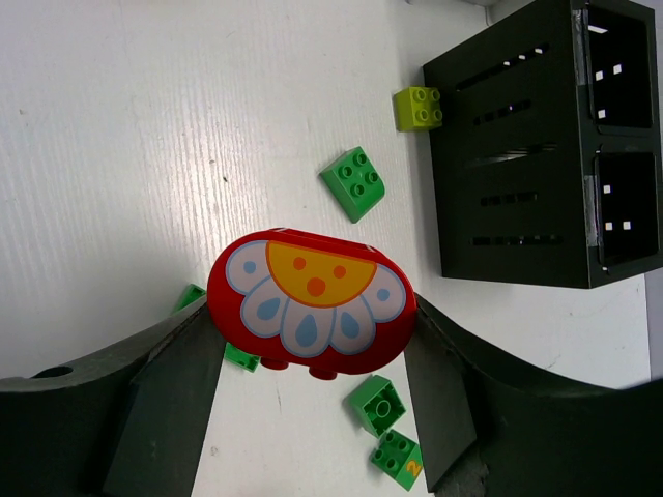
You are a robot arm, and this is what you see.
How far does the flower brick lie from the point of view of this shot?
0.121 m, roughly.
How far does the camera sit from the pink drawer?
I can't answer that: there isn't a pink drawer in the photo.
